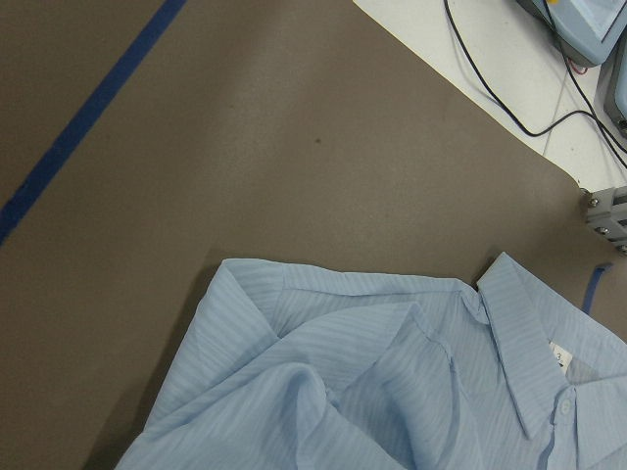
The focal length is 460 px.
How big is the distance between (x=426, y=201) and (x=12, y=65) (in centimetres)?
26.9

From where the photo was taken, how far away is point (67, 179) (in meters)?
0.24

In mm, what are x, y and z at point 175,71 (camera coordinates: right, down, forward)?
(-83, -100, 273)

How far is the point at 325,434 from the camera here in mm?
271

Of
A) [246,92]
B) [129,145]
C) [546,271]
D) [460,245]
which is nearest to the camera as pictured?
[129,145]

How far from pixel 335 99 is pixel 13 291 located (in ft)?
0.74

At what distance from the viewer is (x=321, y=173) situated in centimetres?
30.4

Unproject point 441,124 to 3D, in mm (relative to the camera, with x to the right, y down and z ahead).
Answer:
(100, -89, 358)

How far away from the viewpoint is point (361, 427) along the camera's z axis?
0.28 metres

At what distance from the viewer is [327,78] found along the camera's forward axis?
0.32 metres

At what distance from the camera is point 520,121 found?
0.56 metres

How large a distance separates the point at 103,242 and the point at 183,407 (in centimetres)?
9.7

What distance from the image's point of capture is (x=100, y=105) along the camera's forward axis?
251mm

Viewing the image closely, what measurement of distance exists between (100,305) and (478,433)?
0.26 m

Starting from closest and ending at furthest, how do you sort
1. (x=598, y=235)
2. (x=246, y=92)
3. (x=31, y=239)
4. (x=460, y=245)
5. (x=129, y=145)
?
(x=31, y=239) < (x=129, y=145) < (x=246, y=92) < (x=460, y=245) < (x=598, y=235)

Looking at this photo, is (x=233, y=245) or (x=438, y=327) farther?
(x=438, y=327)

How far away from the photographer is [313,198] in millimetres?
298

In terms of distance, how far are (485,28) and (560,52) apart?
0.449 feet

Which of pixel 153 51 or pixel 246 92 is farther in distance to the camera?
pixel 246 92

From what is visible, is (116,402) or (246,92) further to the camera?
(246,92)

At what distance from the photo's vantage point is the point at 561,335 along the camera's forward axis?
372 mm

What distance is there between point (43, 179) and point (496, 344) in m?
0.31

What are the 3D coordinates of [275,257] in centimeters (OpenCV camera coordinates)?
(-2.3, 1.2, 28.0)
